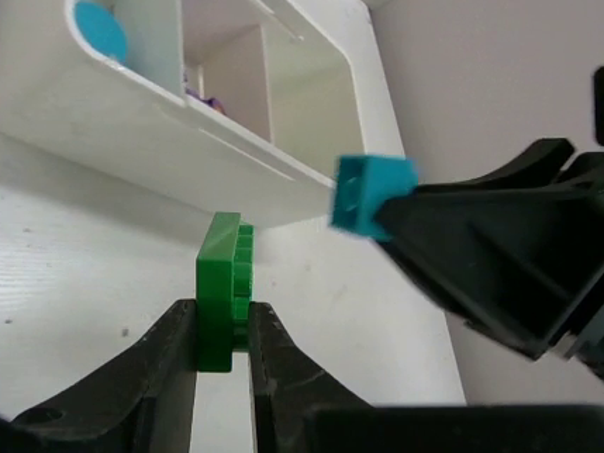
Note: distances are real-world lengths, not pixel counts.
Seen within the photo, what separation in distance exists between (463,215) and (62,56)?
0.567 feet

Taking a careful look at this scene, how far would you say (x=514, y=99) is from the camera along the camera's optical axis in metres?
0.808

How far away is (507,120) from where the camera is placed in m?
0.810

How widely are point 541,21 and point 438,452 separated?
88.4 cm

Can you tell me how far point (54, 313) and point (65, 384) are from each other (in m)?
0.037

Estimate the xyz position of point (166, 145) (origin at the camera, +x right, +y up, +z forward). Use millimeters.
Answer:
(-73, 44, 294)

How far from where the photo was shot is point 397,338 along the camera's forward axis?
618mm

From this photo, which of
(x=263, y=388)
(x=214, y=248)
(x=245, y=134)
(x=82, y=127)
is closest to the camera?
(x=263, y=388)

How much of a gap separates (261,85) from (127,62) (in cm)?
9.4

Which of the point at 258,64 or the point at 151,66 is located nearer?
the point at 151,66

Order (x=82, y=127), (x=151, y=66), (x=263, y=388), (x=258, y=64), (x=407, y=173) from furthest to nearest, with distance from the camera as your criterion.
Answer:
(x=258, y=64), (x=151, y=66), (x=82, y=127), (x=407, y=173), (x=263, y=388)

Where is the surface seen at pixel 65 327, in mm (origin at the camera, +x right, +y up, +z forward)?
(-122, -52, 272)

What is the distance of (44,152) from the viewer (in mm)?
293

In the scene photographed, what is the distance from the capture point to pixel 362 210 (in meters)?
0.211

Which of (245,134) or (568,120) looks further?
(568,120)

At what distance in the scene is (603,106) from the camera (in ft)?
0.961

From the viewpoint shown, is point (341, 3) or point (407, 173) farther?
point (341, 3)

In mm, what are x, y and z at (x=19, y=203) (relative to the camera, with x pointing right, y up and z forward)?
(-145, 12, 271)

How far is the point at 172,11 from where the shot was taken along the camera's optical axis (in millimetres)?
321

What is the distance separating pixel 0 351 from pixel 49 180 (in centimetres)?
9.7

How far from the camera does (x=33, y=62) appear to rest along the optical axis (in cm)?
23.4

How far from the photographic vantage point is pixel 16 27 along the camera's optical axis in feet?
0.841

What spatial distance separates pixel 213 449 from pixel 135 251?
0.435 ft
